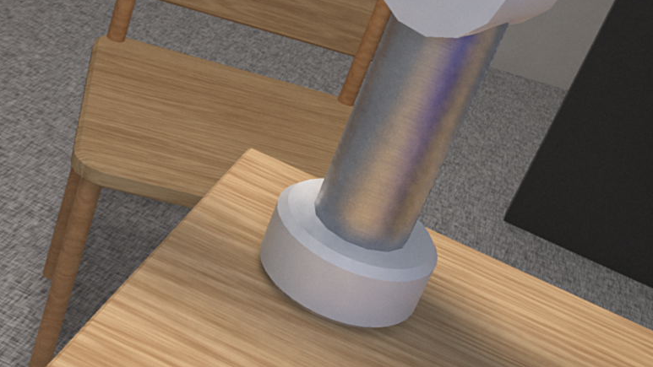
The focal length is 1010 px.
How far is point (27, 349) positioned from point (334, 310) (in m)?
1.230

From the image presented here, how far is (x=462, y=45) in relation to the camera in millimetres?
419

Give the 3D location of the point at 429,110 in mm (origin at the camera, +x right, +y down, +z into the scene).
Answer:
(44, -31, 432)

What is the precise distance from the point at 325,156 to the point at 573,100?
113.9 cm

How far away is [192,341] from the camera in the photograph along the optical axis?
0.421m

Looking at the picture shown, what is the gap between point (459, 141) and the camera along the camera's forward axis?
9.655 feet

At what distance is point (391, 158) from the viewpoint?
44.4 cm

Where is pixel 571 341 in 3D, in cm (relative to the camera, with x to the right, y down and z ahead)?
(12.8, 8.2, 52.9)

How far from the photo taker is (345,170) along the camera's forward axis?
0.458 meters

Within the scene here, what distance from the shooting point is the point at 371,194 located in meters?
0.452

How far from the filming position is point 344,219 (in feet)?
1.516

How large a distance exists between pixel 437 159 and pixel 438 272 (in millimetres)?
109

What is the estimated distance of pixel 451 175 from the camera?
2717mm

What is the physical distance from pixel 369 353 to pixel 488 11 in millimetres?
163

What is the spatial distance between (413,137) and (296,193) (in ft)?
0.247

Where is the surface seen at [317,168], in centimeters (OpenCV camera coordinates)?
(-1.3, -2.1, 141.5)

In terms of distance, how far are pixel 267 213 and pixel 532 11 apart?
0.591 feet

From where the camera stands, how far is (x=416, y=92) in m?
0.429
